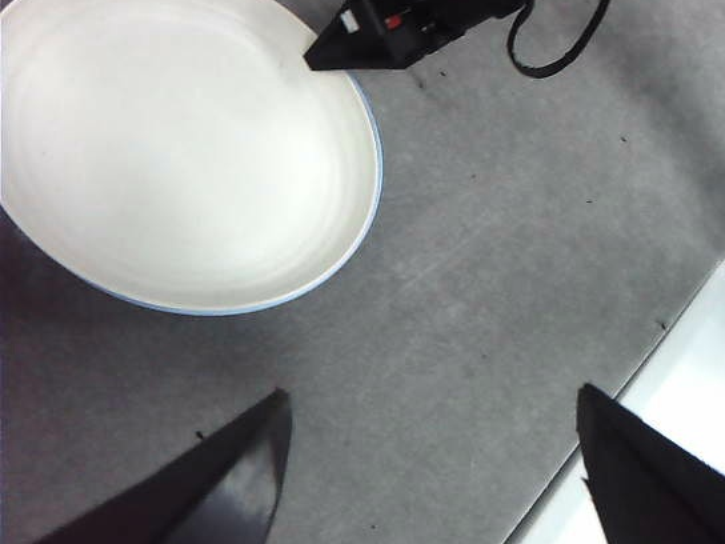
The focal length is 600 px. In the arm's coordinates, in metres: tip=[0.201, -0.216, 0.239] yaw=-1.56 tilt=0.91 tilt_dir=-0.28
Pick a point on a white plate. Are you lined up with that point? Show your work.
White plate: at (173, 139)
Spot straight below the gripper: (291, 517)
Offset right in the picture ≈ -0.088 m
Offset up in the picture ≈ 0.179 m
Picture right, in the arm's axes = (cos(yaw), sin(yaw)) = (cos(-1.56), sin(-1.56)) = (0.011, -1.000)
Picture up, in the arm's axes = (-sin(yaw), cos(yaw)) = (1.000, 0.011)
Move = offset right × picture right + offset up × picture up = -0.088 × (0.011, -1.000) + 0.179 × (1.000, 0.011) = (0.178, 0.090) m
New position = tip + move = (0.201, -0.216) + (0.178, 0.090) = (0.379, -0.126) m
Length of the move = √(0.178² + 0.090²) = 0.199 m
Lined up (within 0.02 m)? 0.199 ≥ 0.02, so no
